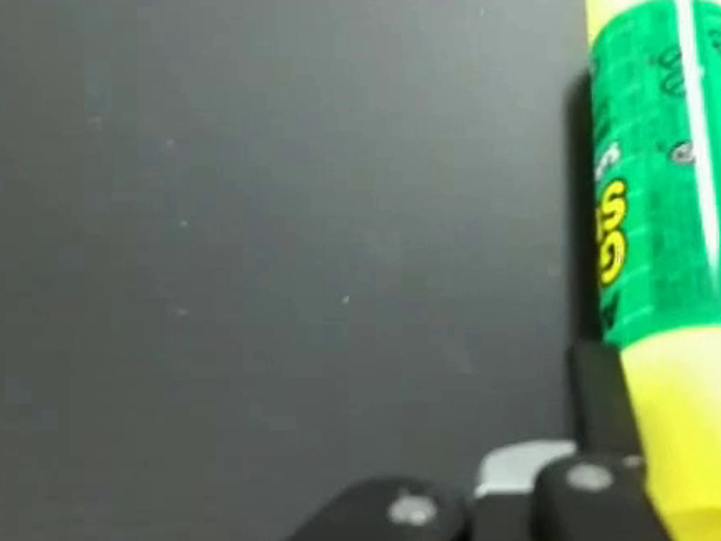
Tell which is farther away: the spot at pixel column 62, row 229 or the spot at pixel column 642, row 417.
the spot at pixel column 62, row 229
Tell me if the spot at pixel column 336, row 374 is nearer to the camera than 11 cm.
no
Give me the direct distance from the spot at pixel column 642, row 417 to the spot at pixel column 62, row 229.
approx. 10.9 cm
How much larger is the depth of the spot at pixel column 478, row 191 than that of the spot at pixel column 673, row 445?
approx. 6.2 cm
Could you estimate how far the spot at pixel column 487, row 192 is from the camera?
approx. 22.4 cm
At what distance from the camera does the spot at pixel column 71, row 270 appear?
approx. 21.5 cm
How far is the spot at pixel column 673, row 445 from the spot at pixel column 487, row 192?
approx. 7.5 cm
